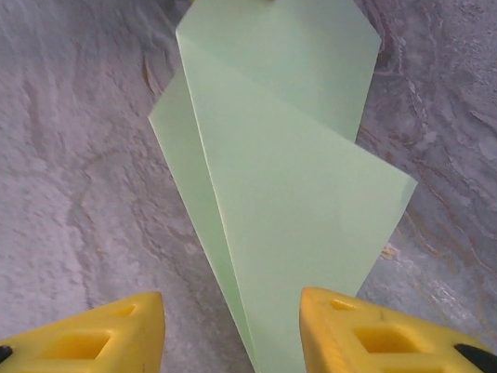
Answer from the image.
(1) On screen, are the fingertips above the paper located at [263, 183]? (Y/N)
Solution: N
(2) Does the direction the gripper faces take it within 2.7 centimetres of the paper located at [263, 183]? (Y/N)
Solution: Y
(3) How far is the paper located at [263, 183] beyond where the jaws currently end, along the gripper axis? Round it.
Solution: 0.05 metres
